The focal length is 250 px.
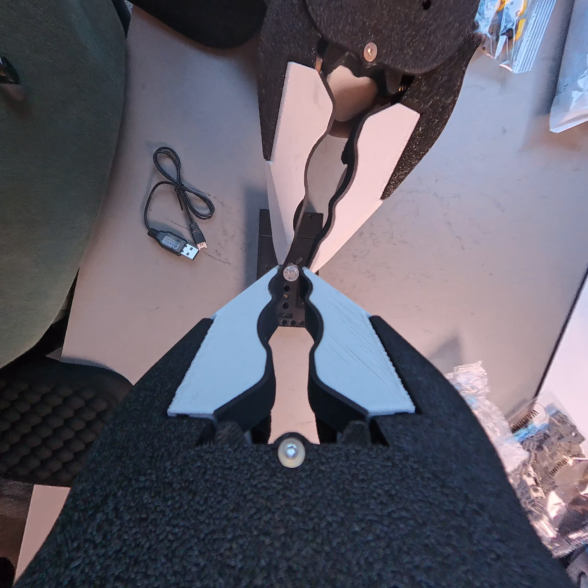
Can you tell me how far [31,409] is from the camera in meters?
0.243

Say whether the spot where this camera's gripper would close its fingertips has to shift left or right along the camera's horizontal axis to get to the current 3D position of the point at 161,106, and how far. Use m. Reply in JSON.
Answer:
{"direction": "left", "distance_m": 0.122}

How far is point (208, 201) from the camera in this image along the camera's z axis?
235 millimetres

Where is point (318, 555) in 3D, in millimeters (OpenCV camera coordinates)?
(4, 41, 39)

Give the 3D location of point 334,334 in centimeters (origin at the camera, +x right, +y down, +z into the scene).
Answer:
(1.4, 1.4, 8.8)

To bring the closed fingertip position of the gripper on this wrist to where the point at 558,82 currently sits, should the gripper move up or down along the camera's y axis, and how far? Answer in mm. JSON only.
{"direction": "up", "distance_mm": 175}

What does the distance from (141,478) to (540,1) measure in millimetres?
408

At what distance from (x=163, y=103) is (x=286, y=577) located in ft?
1.026

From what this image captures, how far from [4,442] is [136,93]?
0.365 m

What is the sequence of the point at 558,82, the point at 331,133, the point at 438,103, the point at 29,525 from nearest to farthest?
1. the point at 438,103
2. the point at 331,133
3. the point at 558,82
4. the point at 29,525

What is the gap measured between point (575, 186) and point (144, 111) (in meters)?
0.415

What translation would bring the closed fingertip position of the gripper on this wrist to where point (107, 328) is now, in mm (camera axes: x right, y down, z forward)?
(-191, 49, 100)

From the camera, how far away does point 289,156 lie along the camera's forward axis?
12.6 centimetres

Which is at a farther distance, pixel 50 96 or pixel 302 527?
pixel 50 96

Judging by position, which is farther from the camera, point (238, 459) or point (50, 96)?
point (50, 96)

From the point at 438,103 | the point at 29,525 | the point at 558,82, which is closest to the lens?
the point at 438,103

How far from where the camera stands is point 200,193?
0.237 metres

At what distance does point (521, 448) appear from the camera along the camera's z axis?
8.79 inches

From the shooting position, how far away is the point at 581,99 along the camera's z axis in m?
0.206

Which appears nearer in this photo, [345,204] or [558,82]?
[345,204]

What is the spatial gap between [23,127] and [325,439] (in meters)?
0.356

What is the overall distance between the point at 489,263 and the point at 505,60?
0.584 feet

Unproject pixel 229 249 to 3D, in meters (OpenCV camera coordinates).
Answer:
(-0.064, -0.044, 0.244)

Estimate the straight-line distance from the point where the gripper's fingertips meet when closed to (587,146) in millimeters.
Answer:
315

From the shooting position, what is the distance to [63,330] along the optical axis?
0.863 ft

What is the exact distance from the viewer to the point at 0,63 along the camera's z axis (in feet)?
0.474

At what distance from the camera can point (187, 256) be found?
0.235 metres
